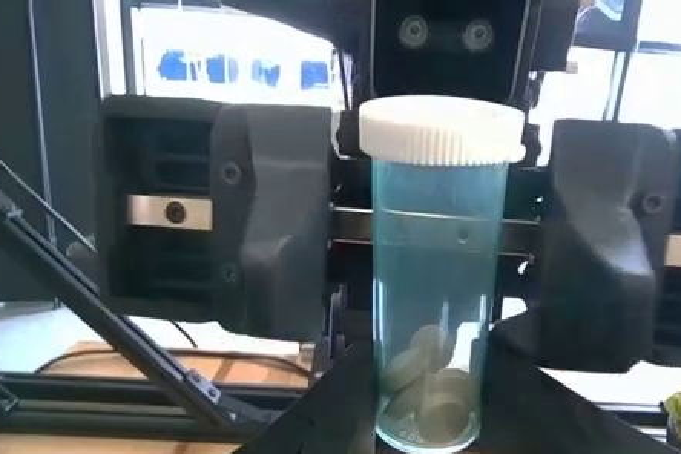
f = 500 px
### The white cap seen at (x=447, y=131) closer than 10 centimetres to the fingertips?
Yes.

